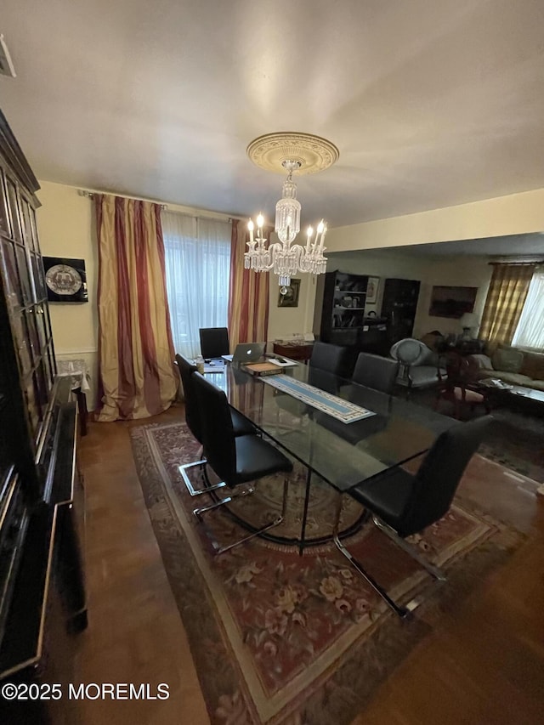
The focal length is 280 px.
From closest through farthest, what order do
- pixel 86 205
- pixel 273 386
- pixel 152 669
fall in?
pixel 152 669 < pixel 273 386 < pixel 86 205

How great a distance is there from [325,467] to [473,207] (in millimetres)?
2535

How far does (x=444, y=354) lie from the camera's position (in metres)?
4.54

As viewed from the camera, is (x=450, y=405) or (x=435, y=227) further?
(x=450, y=405)

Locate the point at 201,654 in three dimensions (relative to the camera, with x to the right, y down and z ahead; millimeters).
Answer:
(-300, 1237, 1194)

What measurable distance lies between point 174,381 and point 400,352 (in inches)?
128

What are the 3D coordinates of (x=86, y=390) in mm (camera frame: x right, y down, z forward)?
(-1931, 292, 2936)

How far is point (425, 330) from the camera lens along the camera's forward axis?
5980mm

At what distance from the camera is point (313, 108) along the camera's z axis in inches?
51.1

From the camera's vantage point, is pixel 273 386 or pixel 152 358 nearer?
pixel 273 386

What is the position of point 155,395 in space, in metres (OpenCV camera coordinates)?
(-1.41, 0.40, 3.41)

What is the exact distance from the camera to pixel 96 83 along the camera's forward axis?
123cm

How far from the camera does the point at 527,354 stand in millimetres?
4254

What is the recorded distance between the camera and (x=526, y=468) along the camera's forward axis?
103 inches

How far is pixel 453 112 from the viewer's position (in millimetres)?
1282

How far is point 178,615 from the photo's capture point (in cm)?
134

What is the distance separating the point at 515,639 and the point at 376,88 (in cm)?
251

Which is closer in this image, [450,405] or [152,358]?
[152,358]

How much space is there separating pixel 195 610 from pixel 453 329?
235 inches

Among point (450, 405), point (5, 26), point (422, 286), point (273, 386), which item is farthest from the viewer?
point (422, 286)

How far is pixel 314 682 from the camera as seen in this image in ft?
3.69

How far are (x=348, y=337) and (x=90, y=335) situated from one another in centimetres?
382

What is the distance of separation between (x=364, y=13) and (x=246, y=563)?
7.71 ft
